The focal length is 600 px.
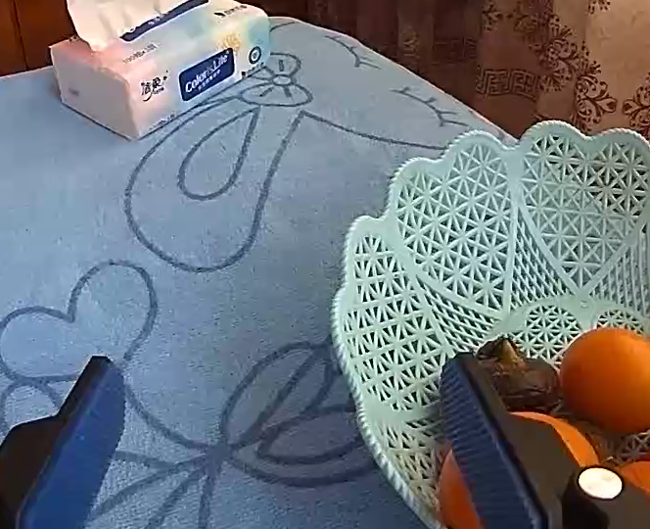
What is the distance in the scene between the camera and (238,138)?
347mm

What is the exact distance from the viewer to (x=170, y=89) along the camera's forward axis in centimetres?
35.1

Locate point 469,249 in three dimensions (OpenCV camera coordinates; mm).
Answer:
(63, -6, 257)

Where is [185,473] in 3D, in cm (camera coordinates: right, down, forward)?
(-4.7, 7.3, 19.5)

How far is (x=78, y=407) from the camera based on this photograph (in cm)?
9.6

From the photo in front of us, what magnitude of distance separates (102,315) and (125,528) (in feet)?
0.322

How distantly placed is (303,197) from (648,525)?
0.840ft

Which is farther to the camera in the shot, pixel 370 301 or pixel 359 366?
pixel 370 301

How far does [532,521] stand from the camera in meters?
0.074

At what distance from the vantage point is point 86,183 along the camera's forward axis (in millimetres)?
312

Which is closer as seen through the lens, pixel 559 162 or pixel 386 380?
pixel 386 380

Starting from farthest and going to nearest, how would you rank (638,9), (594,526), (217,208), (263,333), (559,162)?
(638,9) → (217,208) → (559,162) → (263,333) → (594,526)

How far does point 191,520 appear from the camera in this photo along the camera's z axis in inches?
7.16

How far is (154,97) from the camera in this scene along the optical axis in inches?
13.46

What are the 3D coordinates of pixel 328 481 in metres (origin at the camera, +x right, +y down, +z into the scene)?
(0.002, 0.074, 0.196)

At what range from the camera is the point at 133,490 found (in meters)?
0.188

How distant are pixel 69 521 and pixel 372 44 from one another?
3.267 feet

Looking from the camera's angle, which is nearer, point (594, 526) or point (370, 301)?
point (594, 526)

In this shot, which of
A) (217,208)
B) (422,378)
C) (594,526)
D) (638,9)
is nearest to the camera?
(594,526)

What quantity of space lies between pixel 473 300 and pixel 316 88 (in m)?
0.211

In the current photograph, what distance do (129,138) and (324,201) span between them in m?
0.133

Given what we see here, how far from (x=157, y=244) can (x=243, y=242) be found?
0.041 metres

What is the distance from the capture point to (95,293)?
25.3 centimetres
